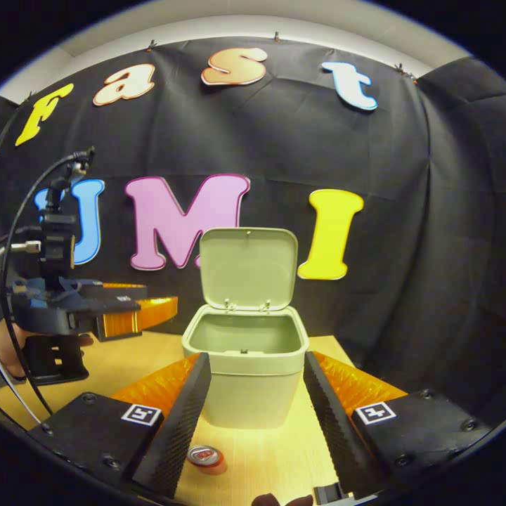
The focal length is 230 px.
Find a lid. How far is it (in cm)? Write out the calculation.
Pixel: (247, 255)
Edge pixels: (201, 269), (295, 269)
Span in the image = 295 - 201 = 94 px
Real span ≈ 19.2 cm
Depth = focal length × real span / span in the image = 230 × 19.2 / 94 = 47.0 cm
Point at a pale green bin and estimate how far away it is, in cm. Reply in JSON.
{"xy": [247, 327], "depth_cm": 50.5}
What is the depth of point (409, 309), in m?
0.63
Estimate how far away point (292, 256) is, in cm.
44.2
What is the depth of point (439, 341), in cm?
48.9
